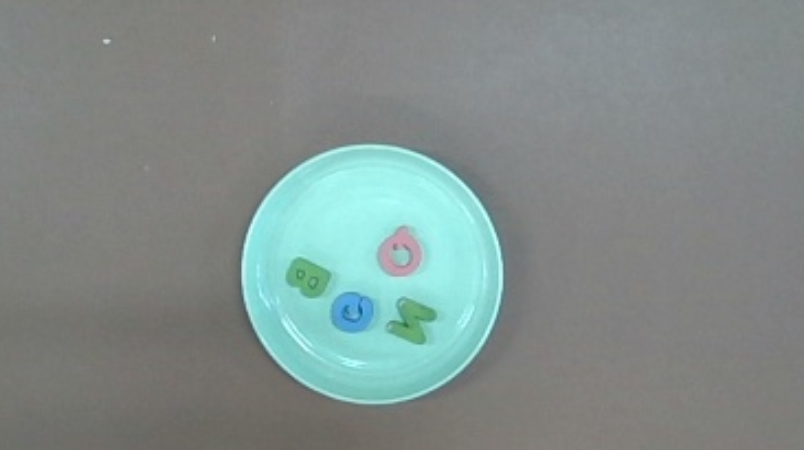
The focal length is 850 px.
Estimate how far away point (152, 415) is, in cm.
69.7
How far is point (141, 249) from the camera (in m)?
0.670
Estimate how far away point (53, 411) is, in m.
0.699
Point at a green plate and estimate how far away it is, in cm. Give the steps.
Location: (374, 262)
Edge pixels: (242, 274), (501, 274)
Apparent size = 501 - 242 = 259 px
True size ~ 19.7 cm
Depth = focal length * true size / apparent size = 850 * 19.7 / 259 = 64.7 cm
